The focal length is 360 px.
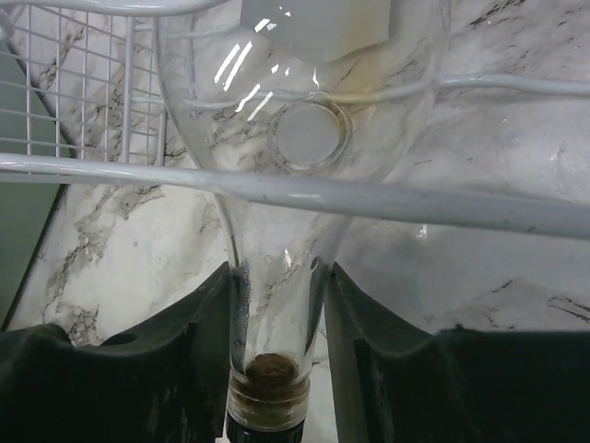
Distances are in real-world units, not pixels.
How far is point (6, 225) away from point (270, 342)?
0.279m

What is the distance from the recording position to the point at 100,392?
0.048m

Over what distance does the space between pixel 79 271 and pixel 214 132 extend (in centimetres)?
19.6

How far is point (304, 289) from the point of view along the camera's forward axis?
0.127 metres

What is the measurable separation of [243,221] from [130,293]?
0.182 metres

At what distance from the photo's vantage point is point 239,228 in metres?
0.122

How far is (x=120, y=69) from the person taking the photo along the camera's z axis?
25.8 centimetres

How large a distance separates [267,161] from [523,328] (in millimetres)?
128

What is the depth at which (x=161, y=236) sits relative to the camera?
240 millimetres

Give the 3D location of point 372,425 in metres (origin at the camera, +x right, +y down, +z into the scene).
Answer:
(0.013, 0.034, 0.061)

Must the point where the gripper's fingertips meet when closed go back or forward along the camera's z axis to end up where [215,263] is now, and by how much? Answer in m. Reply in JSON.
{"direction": "forward", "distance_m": 0.067}

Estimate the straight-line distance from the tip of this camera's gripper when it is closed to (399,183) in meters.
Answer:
0.062

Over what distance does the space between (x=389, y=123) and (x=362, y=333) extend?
0.341 ft

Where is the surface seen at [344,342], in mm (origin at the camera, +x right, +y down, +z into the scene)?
(10, 25, 77)

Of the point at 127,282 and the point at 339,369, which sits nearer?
the point at 339,369

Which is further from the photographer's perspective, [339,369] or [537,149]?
[537,149]

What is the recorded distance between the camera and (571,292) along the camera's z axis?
12.6 centimetres

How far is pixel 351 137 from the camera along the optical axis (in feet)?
0.517

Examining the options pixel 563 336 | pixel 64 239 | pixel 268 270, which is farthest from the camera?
pixel 64 239

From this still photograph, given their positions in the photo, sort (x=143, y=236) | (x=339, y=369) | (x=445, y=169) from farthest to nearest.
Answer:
(x=143, y=236) → (x=445, y=169) → (x=339, y=369)

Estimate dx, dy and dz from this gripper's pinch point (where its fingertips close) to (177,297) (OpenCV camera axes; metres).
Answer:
(-0.073, 0.028, 0.086)

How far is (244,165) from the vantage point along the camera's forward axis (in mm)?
182

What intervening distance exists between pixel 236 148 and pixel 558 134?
0.447 ft

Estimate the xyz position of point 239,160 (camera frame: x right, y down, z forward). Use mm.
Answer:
(-30, -32, 184)

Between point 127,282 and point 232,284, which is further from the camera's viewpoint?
point 127,282

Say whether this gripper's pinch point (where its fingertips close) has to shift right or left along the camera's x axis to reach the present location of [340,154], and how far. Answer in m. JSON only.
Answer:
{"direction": "right", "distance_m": 0.025}

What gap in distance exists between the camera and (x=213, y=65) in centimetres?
18.6
